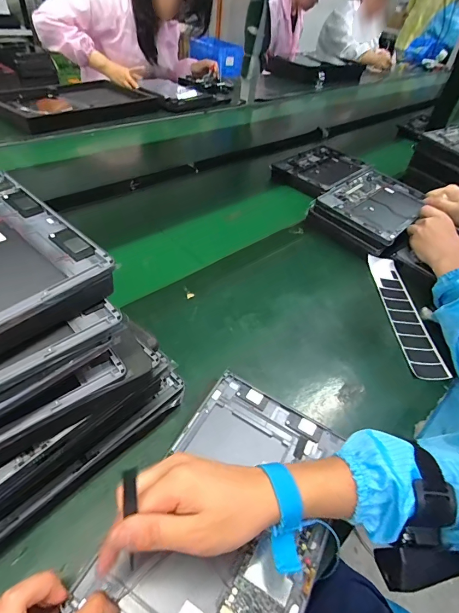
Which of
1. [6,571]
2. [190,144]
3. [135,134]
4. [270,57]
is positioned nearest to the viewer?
[6,571]

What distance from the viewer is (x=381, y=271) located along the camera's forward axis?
2.208ft

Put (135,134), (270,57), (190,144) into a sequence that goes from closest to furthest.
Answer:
(135,134) < (190,144) < (270,57)

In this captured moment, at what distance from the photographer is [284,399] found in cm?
45.0

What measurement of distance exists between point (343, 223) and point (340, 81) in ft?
4.554

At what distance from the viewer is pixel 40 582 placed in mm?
251

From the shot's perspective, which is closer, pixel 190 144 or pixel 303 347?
pixel 303 347

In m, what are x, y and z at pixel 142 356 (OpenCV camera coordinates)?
(-0.079, 0.045, 0.317)

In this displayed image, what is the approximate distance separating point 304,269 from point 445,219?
24.2 cm

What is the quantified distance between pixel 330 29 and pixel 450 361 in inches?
88.06

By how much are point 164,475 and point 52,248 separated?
195 mm

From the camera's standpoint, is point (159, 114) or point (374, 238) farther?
point (159, 114)

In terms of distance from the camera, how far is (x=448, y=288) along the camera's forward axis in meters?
0.527

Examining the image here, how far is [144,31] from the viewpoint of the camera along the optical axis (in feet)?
3.776

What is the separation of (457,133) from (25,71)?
2365 mm

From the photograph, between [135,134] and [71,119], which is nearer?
[71,119]

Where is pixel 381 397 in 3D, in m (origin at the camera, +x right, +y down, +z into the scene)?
(0.203, 0.121, 0.471)

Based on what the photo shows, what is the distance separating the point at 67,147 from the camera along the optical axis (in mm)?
883

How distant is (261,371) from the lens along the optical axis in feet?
1.551

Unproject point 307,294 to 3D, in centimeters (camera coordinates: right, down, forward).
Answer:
(13.1, -2.0, 58.5)

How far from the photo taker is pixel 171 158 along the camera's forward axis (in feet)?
4.847

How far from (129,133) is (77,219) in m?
0.591

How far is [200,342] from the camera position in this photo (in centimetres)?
49.5
